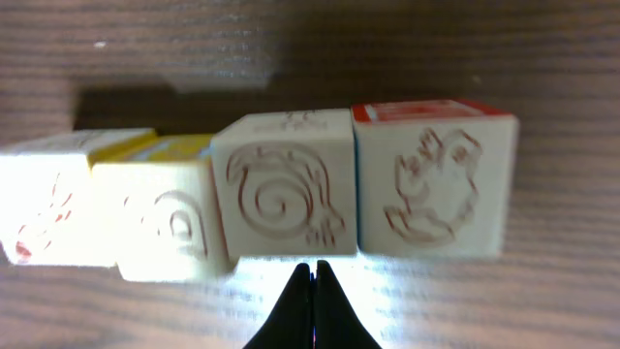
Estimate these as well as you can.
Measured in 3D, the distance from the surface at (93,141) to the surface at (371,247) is 76 mm.
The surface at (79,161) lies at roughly 70 mm from the camera.
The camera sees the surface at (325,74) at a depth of 87 mm.
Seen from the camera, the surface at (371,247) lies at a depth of 68 mm.
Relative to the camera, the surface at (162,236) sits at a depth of 73 mm.
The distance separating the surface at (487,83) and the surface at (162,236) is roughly 91 mm.
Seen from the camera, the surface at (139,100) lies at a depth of 95 mm.
